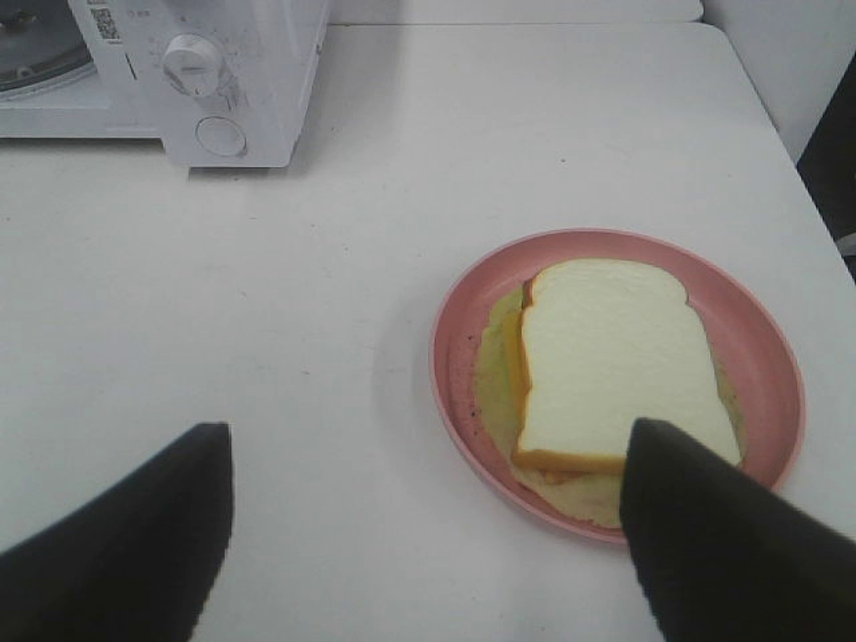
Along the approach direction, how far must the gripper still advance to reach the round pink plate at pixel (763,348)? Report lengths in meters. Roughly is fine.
0.26 meters
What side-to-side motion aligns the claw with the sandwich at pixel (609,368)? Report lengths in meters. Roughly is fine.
right: 0.10 meters
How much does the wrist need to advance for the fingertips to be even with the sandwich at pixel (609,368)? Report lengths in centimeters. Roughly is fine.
21 centimeters
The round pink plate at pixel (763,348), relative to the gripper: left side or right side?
right
